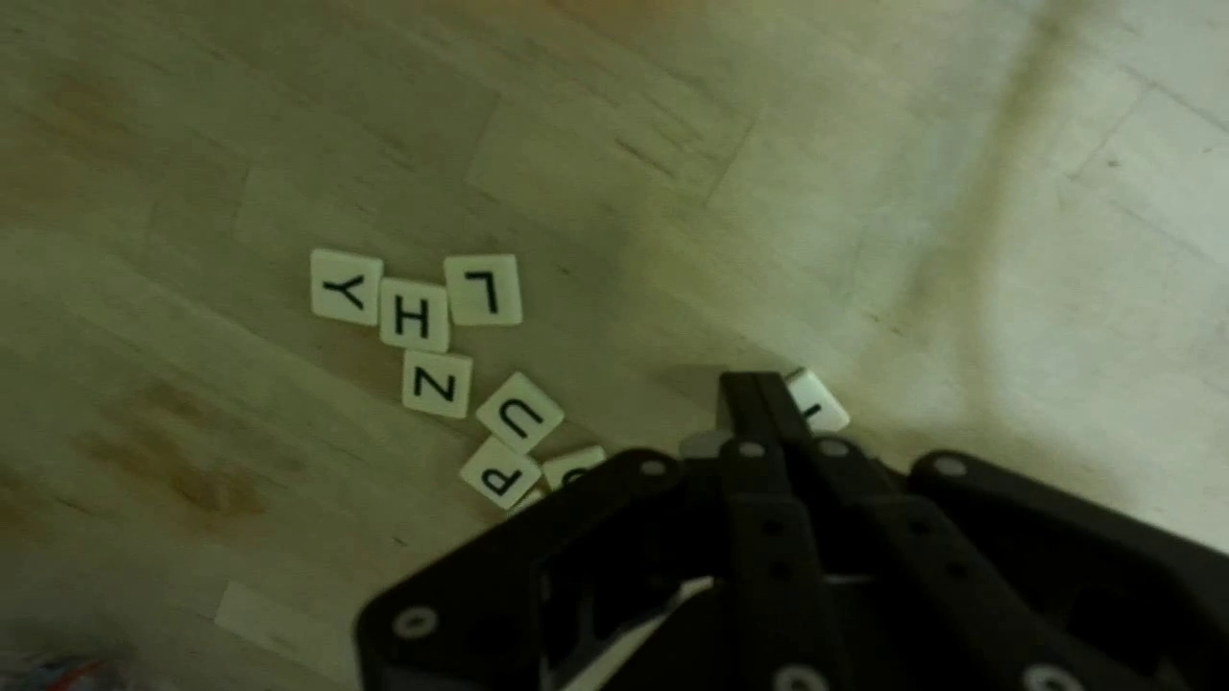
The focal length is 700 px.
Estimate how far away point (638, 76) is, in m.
0.163
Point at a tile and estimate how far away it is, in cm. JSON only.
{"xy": [518, 414], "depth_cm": 19.7}
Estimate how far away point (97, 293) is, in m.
0.204
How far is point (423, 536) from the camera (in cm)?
22.3
